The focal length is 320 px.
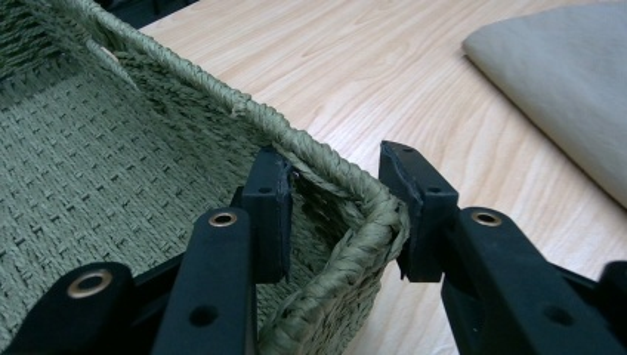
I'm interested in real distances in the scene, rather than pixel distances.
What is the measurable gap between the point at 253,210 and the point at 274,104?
20.6cm

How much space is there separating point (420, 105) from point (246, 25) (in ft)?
0.700

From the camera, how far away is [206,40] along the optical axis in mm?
337

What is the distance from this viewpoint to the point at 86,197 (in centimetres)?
21.4

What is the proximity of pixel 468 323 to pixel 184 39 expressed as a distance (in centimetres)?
36.9

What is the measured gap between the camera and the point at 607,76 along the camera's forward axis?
0.700 ft

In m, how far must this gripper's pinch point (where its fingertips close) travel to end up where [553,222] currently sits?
0.161

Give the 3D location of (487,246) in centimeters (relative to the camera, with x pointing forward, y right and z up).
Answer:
(6.5, 3.6, -1.4)

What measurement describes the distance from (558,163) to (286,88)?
0.214 meters

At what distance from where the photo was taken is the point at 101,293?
5.6 centimetres

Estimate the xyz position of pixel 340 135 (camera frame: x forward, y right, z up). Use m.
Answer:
(0.246, 0.021, 0.032)

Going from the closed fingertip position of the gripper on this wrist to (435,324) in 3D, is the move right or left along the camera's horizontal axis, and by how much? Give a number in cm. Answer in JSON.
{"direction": "right", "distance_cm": 5.3}

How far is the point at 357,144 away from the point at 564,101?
0.142 m

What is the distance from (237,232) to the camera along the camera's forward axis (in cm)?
7.0

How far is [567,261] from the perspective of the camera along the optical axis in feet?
0.590

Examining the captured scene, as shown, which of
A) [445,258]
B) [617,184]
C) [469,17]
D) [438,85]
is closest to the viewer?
[445,258]

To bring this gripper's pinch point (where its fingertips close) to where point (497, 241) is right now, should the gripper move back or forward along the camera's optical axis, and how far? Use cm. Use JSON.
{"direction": "back", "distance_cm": 4.5}

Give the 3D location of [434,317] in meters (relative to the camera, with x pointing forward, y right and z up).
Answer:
(0.167, 0.063, -0.073)

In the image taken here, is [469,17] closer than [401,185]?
No

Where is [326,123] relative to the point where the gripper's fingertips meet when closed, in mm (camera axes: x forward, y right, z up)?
(143, 0, 45)

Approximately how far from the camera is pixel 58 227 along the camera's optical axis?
0.200m

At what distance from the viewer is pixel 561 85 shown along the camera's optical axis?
221mm

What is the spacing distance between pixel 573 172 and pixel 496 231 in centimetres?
19.7

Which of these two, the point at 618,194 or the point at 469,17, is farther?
the point at 469,17

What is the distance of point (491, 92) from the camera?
0.264 meters

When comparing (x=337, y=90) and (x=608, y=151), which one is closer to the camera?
(x=608, y=151)

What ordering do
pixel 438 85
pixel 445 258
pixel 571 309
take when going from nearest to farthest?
pixel 571 309 → pixel 445 258 → pixel 438 85
